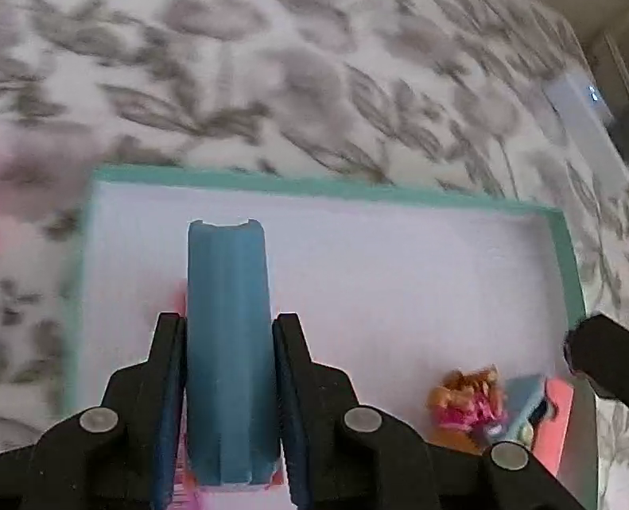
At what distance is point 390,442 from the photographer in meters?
0.08

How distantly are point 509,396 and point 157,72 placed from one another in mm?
280

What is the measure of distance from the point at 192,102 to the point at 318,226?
0.10m

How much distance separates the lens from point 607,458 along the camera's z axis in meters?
0.30

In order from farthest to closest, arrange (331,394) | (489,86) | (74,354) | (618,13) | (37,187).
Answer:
(618,13) > (489,86) > (37,187) > (74,354) > (331,394)

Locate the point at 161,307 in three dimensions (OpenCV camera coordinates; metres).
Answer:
(-0.070, 0.025, 0.219)

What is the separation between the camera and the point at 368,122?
11.87 inches

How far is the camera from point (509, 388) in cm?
27.3

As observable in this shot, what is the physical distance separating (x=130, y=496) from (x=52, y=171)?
0.643ft

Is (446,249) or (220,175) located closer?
(220,175)

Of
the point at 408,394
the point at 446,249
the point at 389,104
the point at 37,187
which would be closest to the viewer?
the point at 37,187

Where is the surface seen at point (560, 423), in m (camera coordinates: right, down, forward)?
(0.152, 0.104, 0.258)

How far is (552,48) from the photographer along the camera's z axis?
430 millimetres

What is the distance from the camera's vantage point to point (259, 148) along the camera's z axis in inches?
10.51

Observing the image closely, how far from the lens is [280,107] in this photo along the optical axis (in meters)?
0.28

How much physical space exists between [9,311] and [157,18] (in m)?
0.20

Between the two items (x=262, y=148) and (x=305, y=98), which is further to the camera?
(x=305, y=98)

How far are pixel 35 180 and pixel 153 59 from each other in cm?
10.3

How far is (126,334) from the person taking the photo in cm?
20.9

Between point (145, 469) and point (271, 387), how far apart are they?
0.04 meters

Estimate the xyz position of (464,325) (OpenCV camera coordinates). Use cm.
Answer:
(8.9, 4.2, 27.7)

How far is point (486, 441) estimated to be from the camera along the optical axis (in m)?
0.23

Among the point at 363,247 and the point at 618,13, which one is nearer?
the point at 363,247
